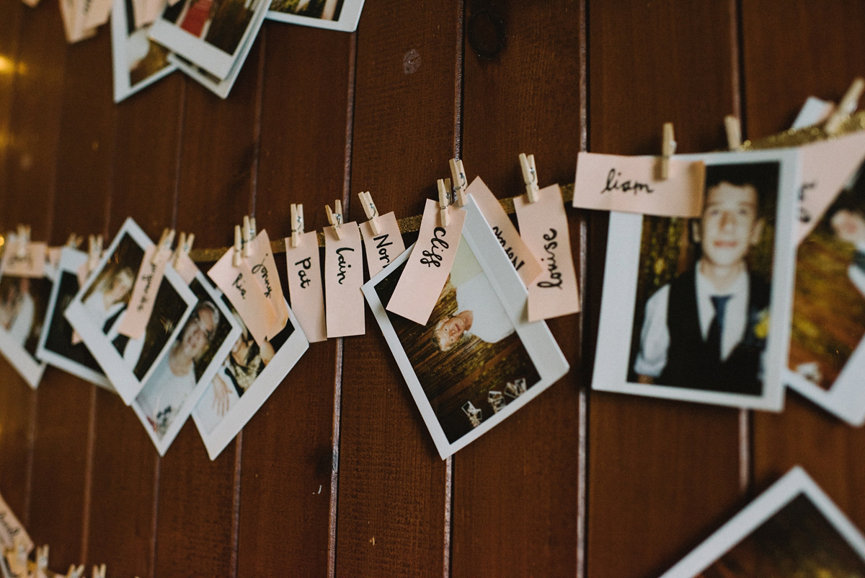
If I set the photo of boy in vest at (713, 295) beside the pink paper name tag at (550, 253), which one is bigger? The photo of boy in vest is larger.
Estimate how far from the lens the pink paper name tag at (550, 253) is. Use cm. 34.4 cm.
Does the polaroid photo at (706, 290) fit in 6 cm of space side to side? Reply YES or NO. NO.
